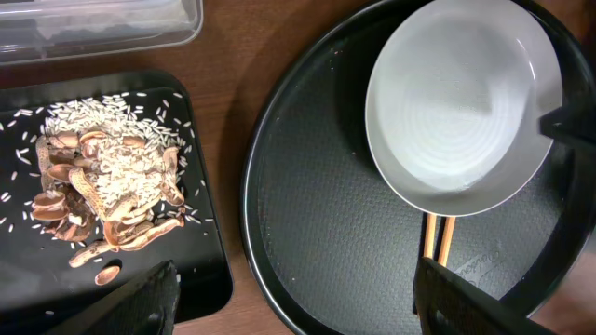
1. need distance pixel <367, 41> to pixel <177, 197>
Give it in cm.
They're about 20.6 cm apart.
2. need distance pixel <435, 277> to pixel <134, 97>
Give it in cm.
They're about 23.6 cm apart.
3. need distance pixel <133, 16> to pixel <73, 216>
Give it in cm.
They're about 14.6 cm apart.
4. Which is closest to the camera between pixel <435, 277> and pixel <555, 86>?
Pixel <435, 277>, it seems.
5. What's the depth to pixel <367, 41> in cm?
About 25.5 cm from the camera.
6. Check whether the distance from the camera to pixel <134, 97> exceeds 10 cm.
yep
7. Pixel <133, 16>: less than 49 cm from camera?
yep
